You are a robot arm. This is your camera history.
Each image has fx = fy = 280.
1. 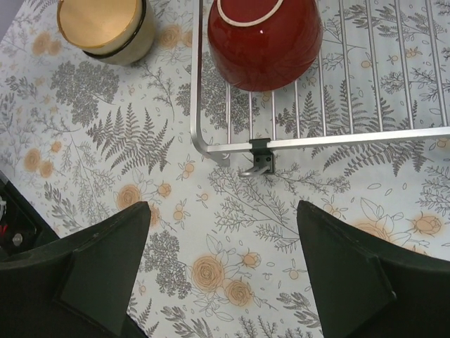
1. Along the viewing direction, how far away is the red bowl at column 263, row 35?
~23 cm
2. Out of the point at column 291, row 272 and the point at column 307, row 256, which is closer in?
the point at column 307, row 256
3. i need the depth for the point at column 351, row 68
~30 cm
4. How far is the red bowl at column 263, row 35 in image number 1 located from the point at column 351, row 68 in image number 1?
~13 cm
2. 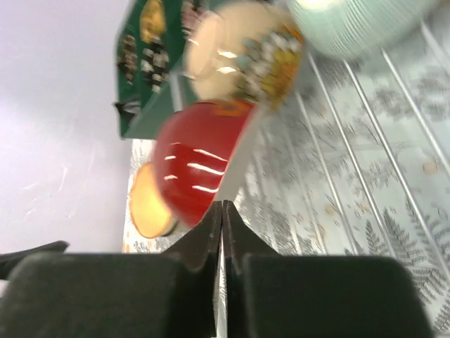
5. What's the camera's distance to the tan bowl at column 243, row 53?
~22 cm
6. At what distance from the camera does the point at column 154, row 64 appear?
~44 cm
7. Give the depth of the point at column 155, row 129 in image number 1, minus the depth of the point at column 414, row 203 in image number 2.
17 cm
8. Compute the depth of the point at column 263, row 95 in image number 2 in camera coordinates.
~23 cm
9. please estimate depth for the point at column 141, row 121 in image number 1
~39 cm
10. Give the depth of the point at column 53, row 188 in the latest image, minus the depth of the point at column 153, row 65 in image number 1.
25 cm
